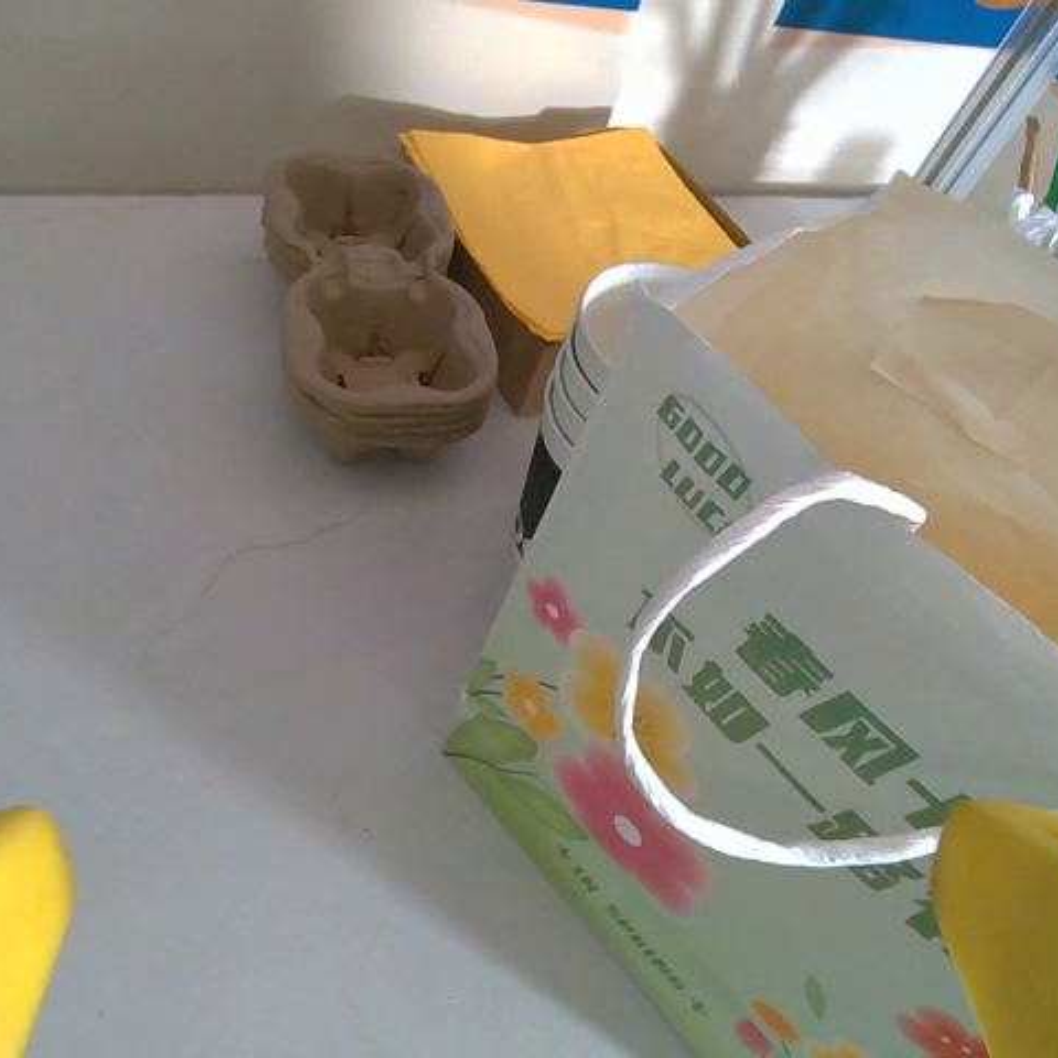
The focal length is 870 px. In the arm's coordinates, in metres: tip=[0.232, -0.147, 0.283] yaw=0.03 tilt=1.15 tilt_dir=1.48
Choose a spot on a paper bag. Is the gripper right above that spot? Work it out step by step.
Paper bag: at (843, 688)
Spot straight below the gripper: below the image
Error right in the image ≈ 0.090 m
Error up in the image ≈ 0.056 m
Image right, in the arm's axes = (cos(yaw), sin(yaw)) = (cos(0.03), sin(0.03)) = (1.000, 0.030)
Image up, in the arm's axes = (-sin(yaw), cos(yaw)) = (-0.030, 1.000)
Move = error right × image right + error up × image up = 0.090 × (1.000, 0.030) + 0.056 × (-0.030, 1.000) = (0.088, 0.059) m
Goal = tip + move = (0.232, -0.147) + (0.088, 0.059) = (0.320, -0.088) m
Distance to move = √(0.088² + 0.059²) = 0.106 m
Lined up (within 0.02 m)? 0.106 ≥ 0.02, so no
